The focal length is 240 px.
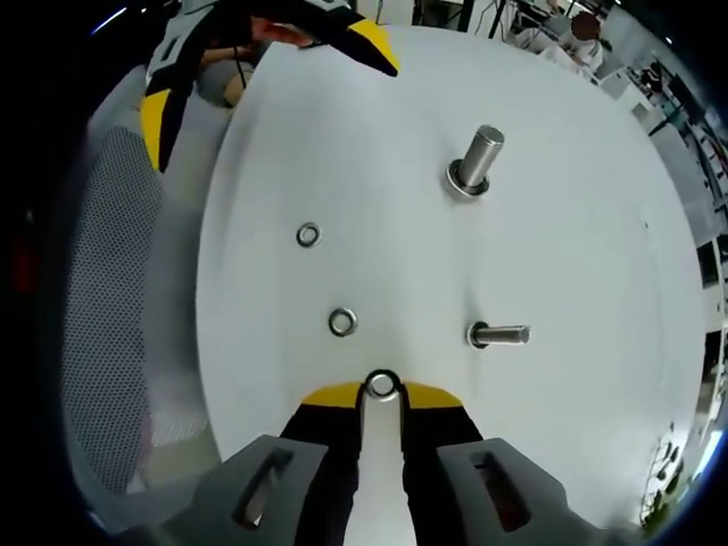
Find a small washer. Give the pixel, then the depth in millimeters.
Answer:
[382, 383], 128 millimeters

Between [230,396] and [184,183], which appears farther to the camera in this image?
[184,183]

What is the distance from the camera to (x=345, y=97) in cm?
20.9

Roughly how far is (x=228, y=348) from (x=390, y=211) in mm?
163

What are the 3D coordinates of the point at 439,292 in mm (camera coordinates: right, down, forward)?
(46, 10, 163)

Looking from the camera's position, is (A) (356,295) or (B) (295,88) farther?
(B) (295,88)

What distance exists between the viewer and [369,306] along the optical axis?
0.529 ft

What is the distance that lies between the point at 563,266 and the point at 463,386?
5.44 inches

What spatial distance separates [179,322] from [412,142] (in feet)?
0.912

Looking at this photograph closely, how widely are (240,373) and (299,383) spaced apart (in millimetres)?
49

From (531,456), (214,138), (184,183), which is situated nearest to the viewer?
(531,456)

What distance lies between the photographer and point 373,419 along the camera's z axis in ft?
0.474

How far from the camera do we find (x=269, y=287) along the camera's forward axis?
0.541 feet

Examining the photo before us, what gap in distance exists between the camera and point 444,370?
15.1 cm

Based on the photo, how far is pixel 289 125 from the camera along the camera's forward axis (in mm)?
200

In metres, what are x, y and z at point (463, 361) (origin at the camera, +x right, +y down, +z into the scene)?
(0.063, 0.057, 0.152)

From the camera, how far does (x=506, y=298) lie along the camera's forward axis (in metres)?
0.161

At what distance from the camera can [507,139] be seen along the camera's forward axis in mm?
196
